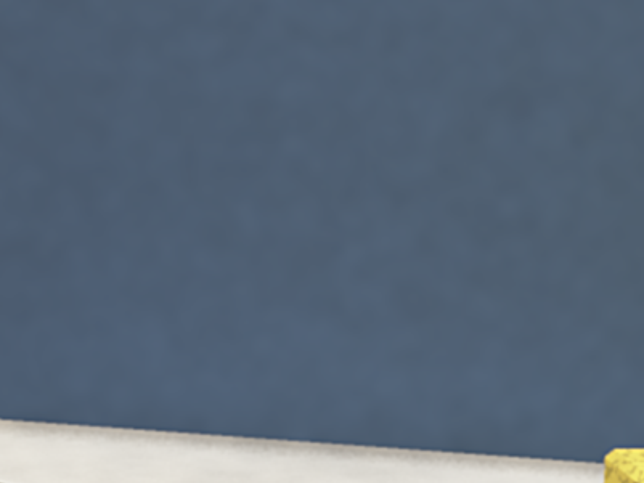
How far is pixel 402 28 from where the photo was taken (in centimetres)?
38.1

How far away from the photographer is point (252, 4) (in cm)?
38.8

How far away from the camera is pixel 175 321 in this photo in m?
0.401

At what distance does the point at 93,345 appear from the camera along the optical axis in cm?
40.7

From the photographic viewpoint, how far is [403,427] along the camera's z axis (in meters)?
0.392

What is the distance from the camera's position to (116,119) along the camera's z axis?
0.399 meters

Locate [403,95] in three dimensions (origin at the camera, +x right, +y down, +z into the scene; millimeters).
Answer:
(26, -47, 383)

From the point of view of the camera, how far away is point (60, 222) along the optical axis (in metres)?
0.405

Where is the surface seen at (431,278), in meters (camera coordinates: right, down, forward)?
(0.035, 0.012, 0.386)

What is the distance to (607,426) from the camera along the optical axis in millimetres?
381

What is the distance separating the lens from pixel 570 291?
379 millimetres

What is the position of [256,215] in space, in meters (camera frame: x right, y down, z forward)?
(-0.021, -0.008, 0.394)
